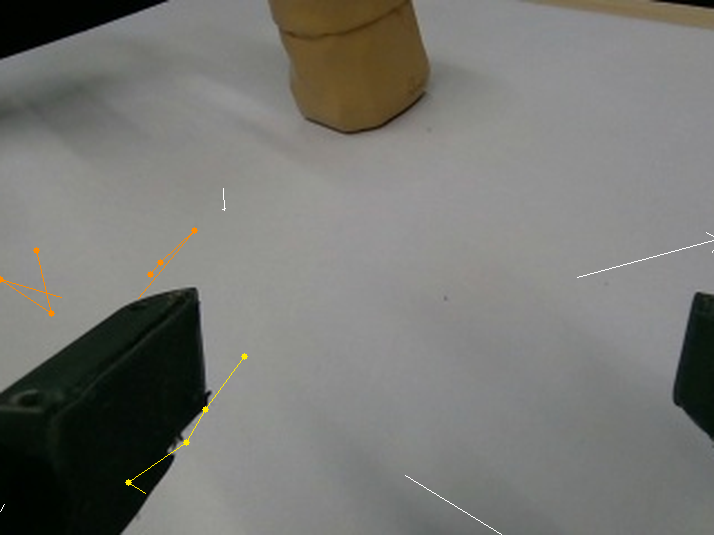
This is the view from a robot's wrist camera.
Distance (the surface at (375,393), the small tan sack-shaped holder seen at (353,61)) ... 18 cm
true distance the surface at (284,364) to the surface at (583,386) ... 10 cm
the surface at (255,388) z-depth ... 18 cm
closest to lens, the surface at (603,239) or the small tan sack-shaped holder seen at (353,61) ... The surface at (603,239)
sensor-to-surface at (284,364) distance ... 18 cm
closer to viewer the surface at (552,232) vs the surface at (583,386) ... The surface at (583,386)
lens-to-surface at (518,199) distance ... 22 cm
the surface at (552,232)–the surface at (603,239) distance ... 2 cm
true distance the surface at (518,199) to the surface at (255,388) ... 14 cm
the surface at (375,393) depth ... 17 cm
